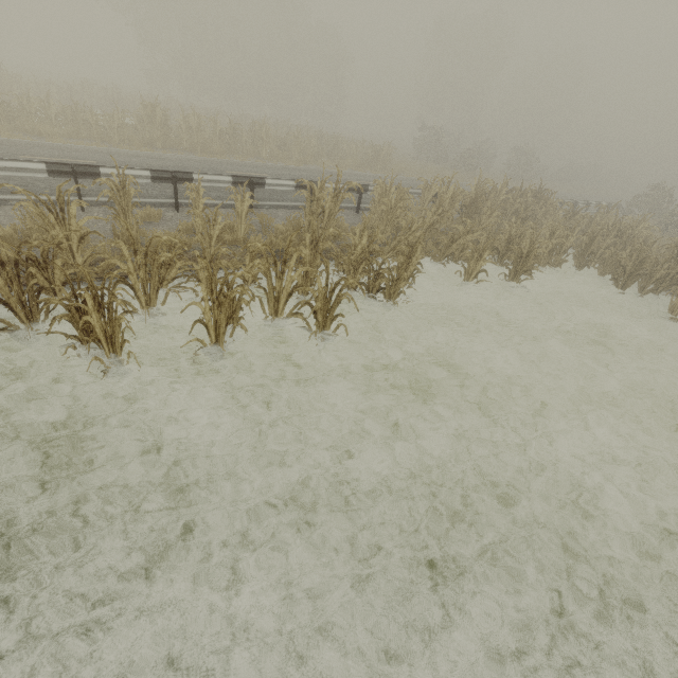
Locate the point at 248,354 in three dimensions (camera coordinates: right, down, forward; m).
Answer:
(-1.56, 0.26, 5.82)

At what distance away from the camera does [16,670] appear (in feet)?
7.95

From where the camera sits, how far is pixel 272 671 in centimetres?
265

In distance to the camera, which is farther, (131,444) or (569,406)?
(569,406)

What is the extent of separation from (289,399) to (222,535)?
2049mm

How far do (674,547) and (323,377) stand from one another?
502 cm

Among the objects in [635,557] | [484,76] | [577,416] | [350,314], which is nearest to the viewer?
[635,557]

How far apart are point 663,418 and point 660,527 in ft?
9.75

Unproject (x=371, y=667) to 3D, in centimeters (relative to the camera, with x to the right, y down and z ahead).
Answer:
(26, 269, 277)

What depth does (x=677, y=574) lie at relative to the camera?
153 inches

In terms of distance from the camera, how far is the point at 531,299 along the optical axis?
408 inches

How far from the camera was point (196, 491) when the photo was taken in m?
3.72

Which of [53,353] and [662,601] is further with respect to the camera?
[53,353]

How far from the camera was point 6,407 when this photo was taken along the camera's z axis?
4.16 meters

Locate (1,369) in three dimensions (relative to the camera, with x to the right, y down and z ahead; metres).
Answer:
(-4.60, 0.41, 4.62)

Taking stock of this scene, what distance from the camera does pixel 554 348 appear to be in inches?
316

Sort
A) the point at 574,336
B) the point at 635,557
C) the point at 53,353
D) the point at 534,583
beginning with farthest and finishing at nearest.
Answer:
1. the point at 574,336
2. the point at 53,353
3. the point at 635,557
4. the point at 534,583

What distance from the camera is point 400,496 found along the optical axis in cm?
410

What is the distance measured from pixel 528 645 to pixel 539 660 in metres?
0.12

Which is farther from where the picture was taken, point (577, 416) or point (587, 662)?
point (577, 416)

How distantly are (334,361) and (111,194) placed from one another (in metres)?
4.98

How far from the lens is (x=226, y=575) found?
10.2 feet
